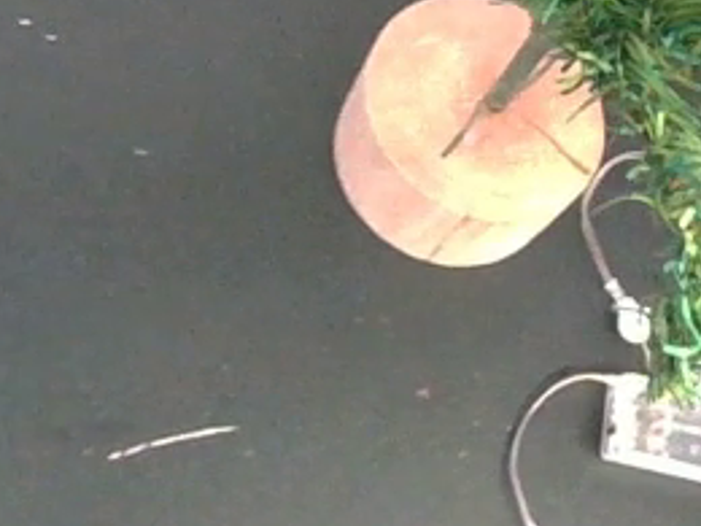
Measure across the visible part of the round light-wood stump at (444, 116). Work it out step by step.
Actual size ≈ 9.0 cm
Opposite edges: (375, 42), (543, 224)
Size in the image = √((543 − 375)² + (224 − 42)²) = 248 px
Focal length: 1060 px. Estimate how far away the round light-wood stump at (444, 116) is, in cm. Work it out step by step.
Distance = focal length × actual size / size in the image = 1060 × 9.0 / 248 = 38.5 cm
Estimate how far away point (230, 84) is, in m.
0.412
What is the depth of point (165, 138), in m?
0.396
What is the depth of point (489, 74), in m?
0.385
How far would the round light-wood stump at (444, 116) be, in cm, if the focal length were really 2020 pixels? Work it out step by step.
Distance = focal length × actual size / size in the image = 2020 × 9.0 / 248 = 73.3 cm
